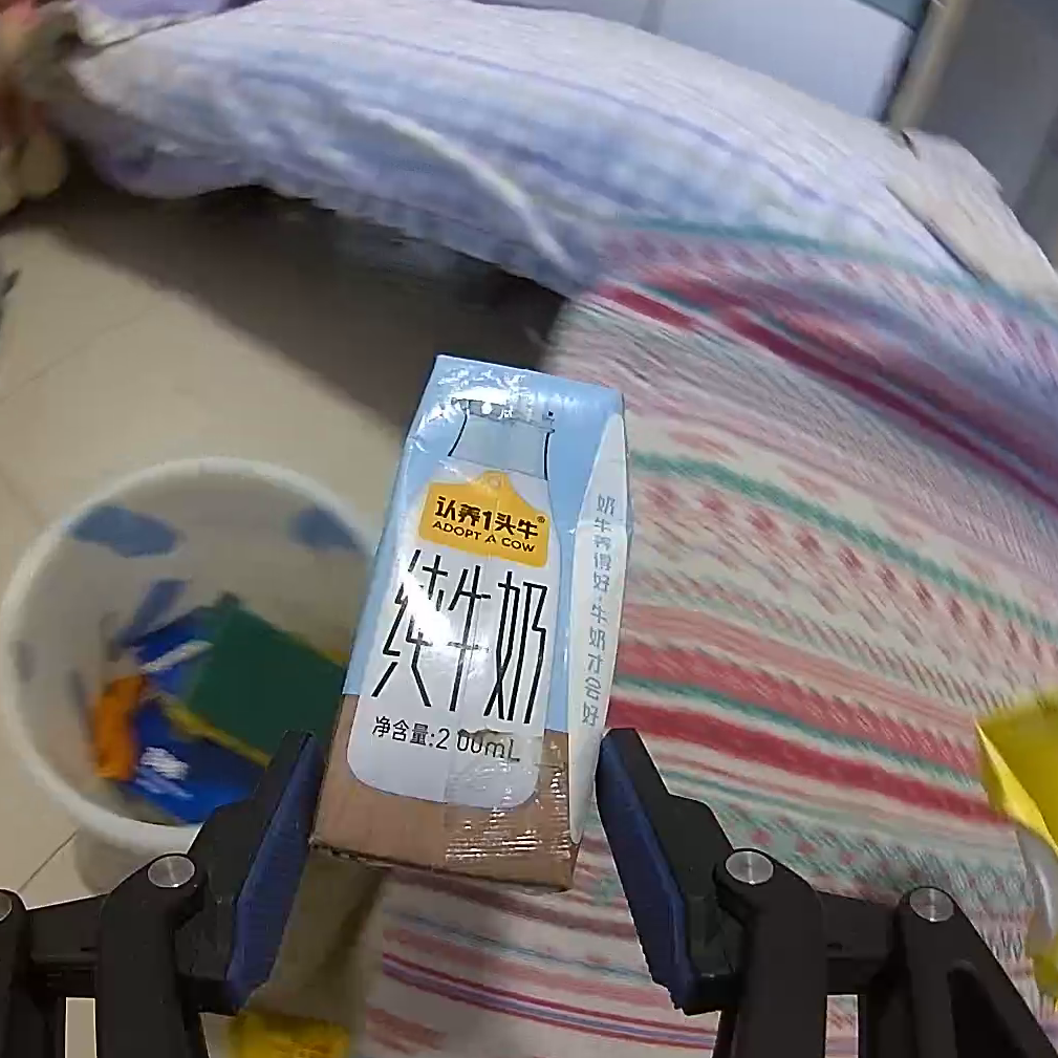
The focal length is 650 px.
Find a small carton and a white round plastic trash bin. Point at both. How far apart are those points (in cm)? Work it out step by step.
Small carton: at (462, 755), depth ≈ 10.3 cm
White round plastic trash bin: at (182, 533), depth ≈ 32.0 cm
Difference in the image plane ≈ 15.9 cm
Depth difference = 32.0 - 10.3 = 21.7 cm
Distance = √(difference in the image plane² + depth difference²) = √(15.9² + 21.7²) = 26.9 cm
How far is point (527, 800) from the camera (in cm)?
10.1
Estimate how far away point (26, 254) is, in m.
0.950
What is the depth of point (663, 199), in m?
0.466
